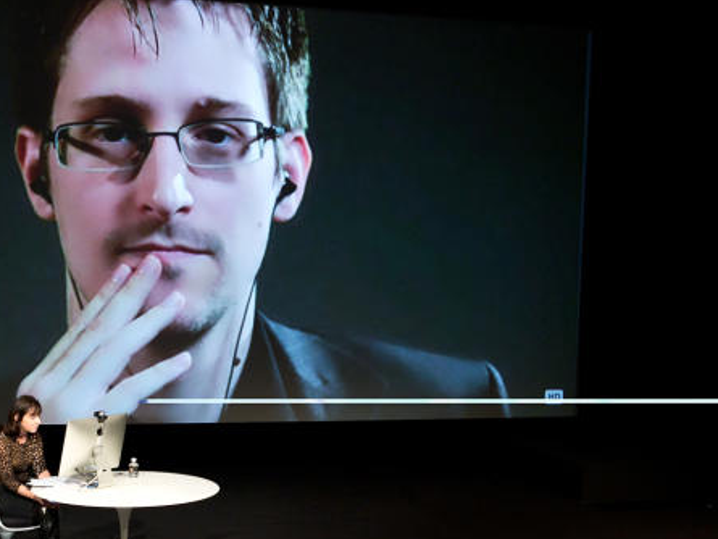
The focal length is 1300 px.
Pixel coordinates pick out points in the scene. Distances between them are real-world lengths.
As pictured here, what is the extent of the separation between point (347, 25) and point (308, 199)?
118 cm

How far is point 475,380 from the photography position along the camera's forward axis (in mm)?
8991

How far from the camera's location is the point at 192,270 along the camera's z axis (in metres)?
8.17

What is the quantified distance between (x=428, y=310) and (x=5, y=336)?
9.13 ft

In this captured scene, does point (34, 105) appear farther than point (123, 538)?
Yes

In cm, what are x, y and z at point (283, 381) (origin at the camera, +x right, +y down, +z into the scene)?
(-50, 73, 853)

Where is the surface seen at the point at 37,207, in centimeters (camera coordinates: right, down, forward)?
(-198, -38, 802)

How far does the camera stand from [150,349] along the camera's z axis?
8.13m

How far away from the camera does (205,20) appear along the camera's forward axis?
8.09 m

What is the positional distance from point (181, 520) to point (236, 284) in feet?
5.07

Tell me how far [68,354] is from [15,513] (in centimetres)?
142

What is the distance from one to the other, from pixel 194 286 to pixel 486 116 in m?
2.35

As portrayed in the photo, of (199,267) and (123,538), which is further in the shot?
(199,267)

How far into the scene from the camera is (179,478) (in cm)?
691

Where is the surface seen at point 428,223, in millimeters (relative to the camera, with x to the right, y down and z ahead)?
(469, -311, 8835)

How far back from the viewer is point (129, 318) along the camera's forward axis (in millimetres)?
8078

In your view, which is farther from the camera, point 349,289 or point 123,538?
point 349,289

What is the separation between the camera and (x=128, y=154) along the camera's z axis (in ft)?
26.1

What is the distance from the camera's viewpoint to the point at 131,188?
7.96 metres

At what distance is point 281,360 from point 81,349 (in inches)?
51.4

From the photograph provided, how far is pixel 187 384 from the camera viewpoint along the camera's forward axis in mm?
8239
